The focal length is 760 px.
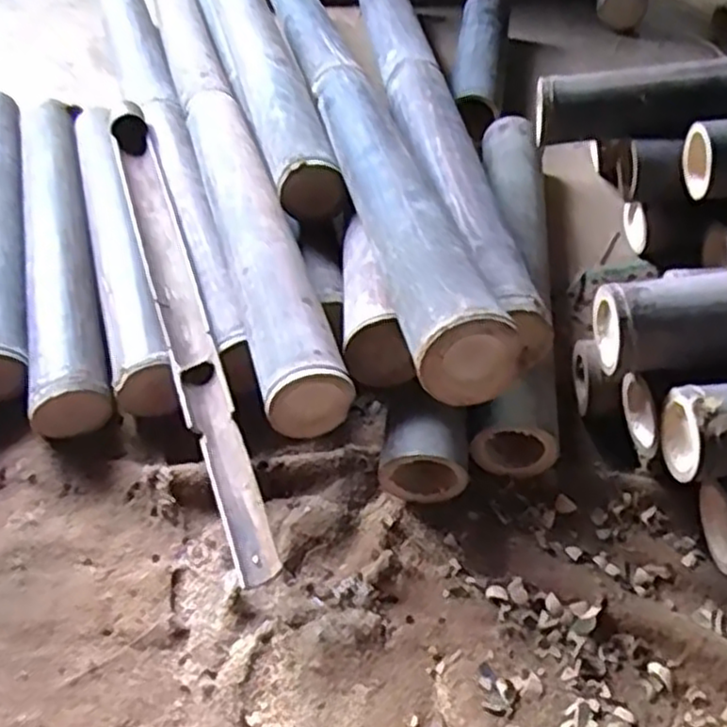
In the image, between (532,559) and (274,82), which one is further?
(274,82)

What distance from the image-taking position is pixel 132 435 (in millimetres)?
756

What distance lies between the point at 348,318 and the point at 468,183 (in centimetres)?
17.2

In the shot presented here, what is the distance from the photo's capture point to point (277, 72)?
35.71 inches

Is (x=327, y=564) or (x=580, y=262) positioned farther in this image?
(x=580, y=262)

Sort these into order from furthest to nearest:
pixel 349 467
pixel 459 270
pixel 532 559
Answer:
1. pixel 349 467
2. pixel 532 559
3. pixel 459 270

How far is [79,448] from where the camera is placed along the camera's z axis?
0.747 metres

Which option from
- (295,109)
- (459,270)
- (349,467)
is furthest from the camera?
(295,109)

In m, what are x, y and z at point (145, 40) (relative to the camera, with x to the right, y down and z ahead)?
(-0.336, -0.498, 1.164)

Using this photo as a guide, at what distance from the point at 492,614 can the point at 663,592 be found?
0.461 ft

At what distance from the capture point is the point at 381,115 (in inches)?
30.71

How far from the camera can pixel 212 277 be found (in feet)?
2.562

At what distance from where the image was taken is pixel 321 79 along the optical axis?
910 mm

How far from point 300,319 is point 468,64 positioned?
59.4cm

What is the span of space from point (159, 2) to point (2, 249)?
0.657 metres

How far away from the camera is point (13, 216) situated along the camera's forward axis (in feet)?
2.960

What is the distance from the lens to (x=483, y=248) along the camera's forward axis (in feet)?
2.109

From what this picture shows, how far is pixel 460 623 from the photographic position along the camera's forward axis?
60.9 centimetres

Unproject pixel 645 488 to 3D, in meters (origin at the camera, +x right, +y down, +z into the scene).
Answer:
(0.243, 0.108, 0.652)

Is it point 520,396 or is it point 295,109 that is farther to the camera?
point 295,109

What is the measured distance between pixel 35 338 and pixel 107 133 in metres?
0.320

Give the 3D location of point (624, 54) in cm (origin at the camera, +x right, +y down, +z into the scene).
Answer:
(42.1, -49.8, 121.7)

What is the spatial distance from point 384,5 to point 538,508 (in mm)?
797
